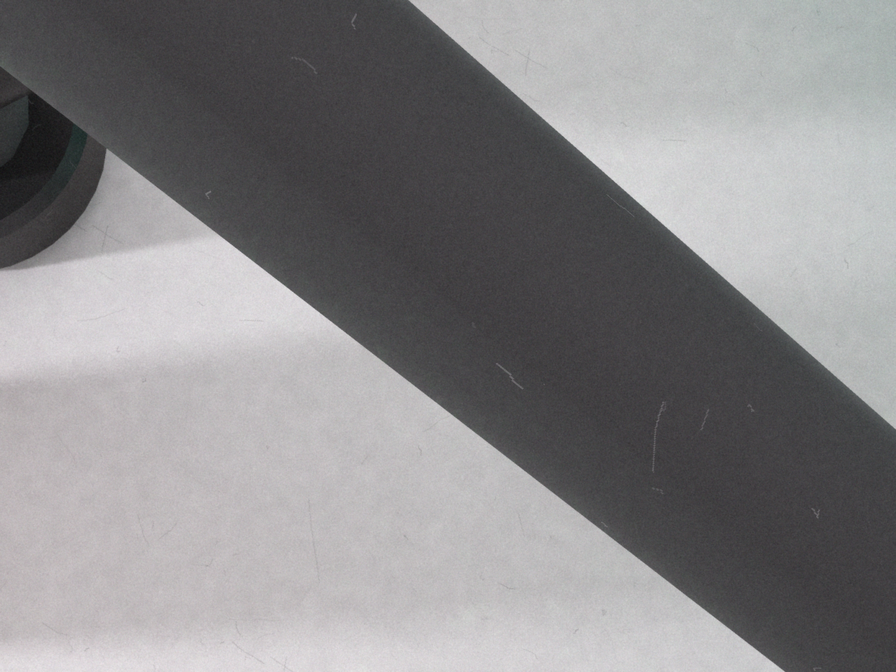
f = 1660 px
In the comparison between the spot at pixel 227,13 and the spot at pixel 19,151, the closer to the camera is the spot at pixel 227,13.
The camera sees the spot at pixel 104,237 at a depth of 555 millimetres.
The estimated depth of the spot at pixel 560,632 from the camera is 525 millimetres.
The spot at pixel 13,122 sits 514 millimetres from the camera.
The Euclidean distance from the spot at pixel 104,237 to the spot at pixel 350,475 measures 116 millimetres.
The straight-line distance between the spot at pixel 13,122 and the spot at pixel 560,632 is 234 millimetres.
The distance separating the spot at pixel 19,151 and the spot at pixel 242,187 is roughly 282 millimetres.
